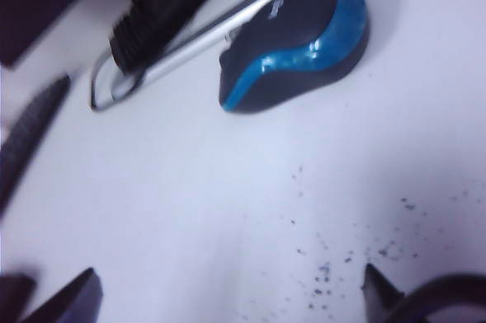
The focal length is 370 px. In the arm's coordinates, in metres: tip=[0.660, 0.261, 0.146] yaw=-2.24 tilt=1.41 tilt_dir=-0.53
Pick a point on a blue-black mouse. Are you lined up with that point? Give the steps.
Blue-black mouse: at (298, 43)
Going straight down, the gripper lands: below the image
Error right in the image ~ 0.013 m
Error up in the image ~ 0.115 m
Image right, in the arm's axes = (cos(yaw), sin(yaw)) = (cos(-2.24), sin(-2.24)) = (-0.620, -0.784)
Image up, in the arm's axes = (-sin(yaw), cos(yaw)) = (0.784, -0.620)
Move = error right * image right + error up * image up = 0.013 * (-0.620, -0.784) + 0.115 * (0.784, -0.620) = (0.082, -0.081) m
Target = tip + move = (0.660, 0.261) + (0.082, -0.081) = (0.742, 0.180) m
Length of the move = sqrt(0.082**2 + (-0.081)**2) = 0.115 m
Lined up (within 0.02 m)? 0.115 >= 0.02, so no
